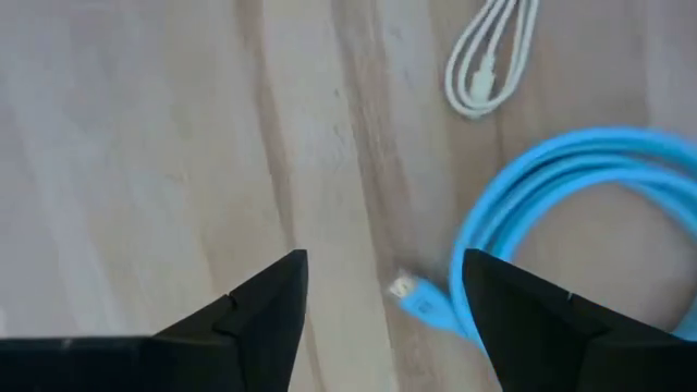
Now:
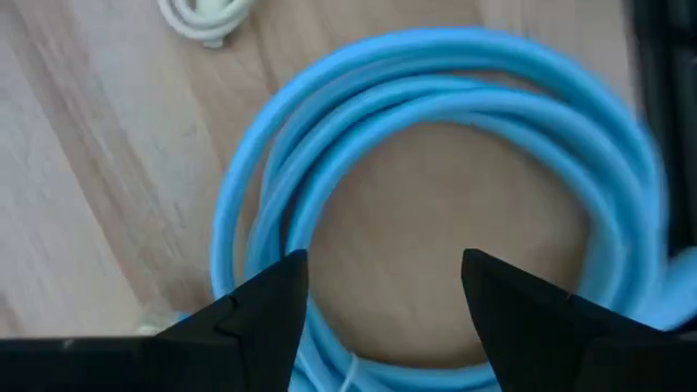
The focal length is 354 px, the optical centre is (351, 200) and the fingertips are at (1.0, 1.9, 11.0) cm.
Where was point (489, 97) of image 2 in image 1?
[646, 173]
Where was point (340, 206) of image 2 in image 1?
[537, 238]
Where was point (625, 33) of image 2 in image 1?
out of view
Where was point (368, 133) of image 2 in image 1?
[562, 185]
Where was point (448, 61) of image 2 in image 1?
[622, 147]
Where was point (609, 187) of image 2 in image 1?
out of view
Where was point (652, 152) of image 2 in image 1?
out of view
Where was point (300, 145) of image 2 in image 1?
[515, 189]
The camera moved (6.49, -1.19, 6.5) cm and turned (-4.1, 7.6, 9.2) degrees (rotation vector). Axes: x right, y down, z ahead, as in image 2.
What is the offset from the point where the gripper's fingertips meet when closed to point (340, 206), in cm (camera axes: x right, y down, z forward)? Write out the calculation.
In image 1: (537, 238)
Lens distortion: small
Corrected for the turn = (537, 238) rotated by (4.1, -7.6, -9.2) degrees = (482, 186)
Shift in x = 482 - 340 = 142 px
Pixels from centre = 482 - 351 = 131 px
Depth = (focal length · move right - pixels from centre · move ahead) / shift = (354 · 6.49 - 131 · 6.5) / 142 = (2297.46 - 851.5) / 142 = 1445.96 / 142 = 10.2 cm
Right of the camera = (x - centre x) · depth / focal length = (340 - 351) · 10.2 / 354 = -0.3 cm
Down from the camera = (y - centre y) · depth / focal length = (206 - 200) · 10.2 / 354 = 0.2 cm
Offset = (right, down, depth) - fingertips = (-0.3, 0.2, 10.2) - (1.0, 1.9, 11.0) = (-1.3, -1.7, -0.8) cm
If I closed now, would that point be between the fingertips? no
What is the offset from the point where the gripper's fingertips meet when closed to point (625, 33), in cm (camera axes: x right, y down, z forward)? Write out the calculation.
In image 1: out of view, so can't triangulate
Depth by eye ≈ 10.4 cm
Right of the camera ≈ 8.2 cm
Down from the camera ≈ -5.0 cm
Offset = (right, down, depth) - fingertips = (8.2, -5.0, 10.4) - (1.0, 1.9, 11.0) = (7.2, -6.9, -0.6) cm
If I closed now, would that point be between the fingertips? no
